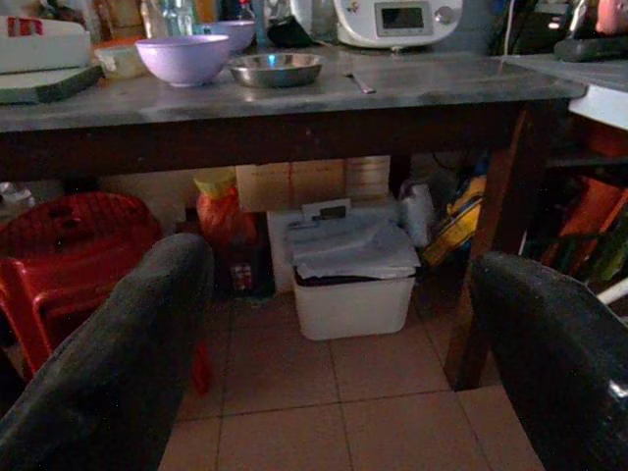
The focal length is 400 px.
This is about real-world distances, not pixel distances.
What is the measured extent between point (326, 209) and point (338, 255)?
0.15 metres

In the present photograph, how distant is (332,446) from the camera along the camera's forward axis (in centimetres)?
85.8

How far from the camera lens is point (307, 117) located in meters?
0.54

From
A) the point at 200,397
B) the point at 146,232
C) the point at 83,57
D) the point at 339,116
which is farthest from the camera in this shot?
the point at 200,397

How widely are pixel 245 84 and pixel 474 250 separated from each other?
20.51 inches

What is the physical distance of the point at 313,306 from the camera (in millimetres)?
1036

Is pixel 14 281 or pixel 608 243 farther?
pixel 608 243

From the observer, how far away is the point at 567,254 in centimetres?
112.1

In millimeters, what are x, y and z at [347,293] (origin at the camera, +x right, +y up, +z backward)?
(82, -153, -1016)

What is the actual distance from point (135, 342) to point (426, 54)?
897 millimetres

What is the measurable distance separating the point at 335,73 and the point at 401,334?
74.5 centimetres

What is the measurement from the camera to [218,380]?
39.84 inches

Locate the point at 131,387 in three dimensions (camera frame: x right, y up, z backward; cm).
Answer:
(-2.8, -2.3, -6.0)

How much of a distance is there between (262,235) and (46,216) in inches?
21.97

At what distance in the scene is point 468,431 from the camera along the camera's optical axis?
0.87 metres

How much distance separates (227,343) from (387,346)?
1.466ft

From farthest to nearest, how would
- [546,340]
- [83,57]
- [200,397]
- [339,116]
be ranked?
[200,397] → [83,57] → [339,116] → [546,340]

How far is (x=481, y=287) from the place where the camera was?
0.10 metres

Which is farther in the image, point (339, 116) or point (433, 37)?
point (433, 37)

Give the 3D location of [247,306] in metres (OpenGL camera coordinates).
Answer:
(-0.214, -0.228, -1.245)

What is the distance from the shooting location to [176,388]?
76 mm

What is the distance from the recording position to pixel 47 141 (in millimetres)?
513
